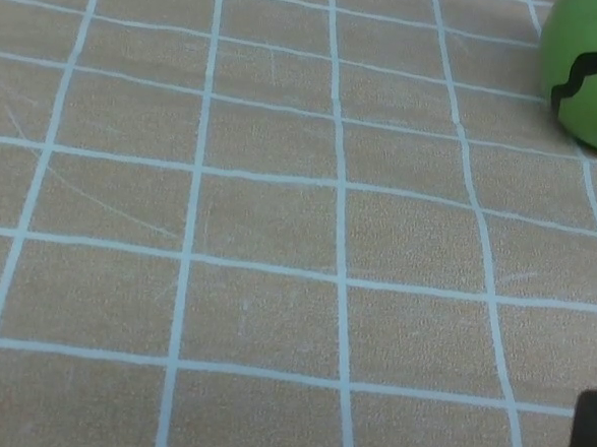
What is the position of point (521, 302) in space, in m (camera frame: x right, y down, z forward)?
(0.070, 0.025, 0.290)

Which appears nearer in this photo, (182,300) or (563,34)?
(182,300)

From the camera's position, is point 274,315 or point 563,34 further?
point 563,34

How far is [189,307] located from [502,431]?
9.3 cm

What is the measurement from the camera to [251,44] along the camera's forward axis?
1.176 ft

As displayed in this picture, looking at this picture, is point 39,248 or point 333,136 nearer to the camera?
point 39,248

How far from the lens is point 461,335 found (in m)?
0.275

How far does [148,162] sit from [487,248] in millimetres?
115

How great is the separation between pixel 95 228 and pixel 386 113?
0.127 metres

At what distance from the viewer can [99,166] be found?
292mm

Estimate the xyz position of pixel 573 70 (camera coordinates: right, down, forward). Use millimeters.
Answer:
(97, -54, 328)

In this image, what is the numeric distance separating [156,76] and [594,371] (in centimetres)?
17.9

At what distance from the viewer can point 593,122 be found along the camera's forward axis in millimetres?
334

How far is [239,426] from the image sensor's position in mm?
236

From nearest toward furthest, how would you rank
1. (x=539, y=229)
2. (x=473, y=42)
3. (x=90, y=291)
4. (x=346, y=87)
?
1. (x=90, y=291)
2. (x=539, y=229)
3. (x=346, y=87)
4. (x=473, y=42)

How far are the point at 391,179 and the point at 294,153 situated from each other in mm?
35

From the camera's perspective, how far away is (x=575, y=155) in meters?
0.352

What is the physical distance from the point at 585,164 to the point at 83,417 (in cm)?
21.5

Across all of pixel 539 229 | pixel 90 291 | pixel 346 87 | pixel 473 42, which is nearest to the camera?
pixel 90 291

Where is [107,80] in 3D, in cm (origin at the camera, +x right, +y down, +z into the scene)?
(-6.7, -5.0, 32.3)

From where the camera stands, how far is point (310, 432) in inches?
9.43

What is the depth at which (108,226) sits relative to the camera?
0.275m

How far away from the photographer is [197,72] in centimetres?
33.8
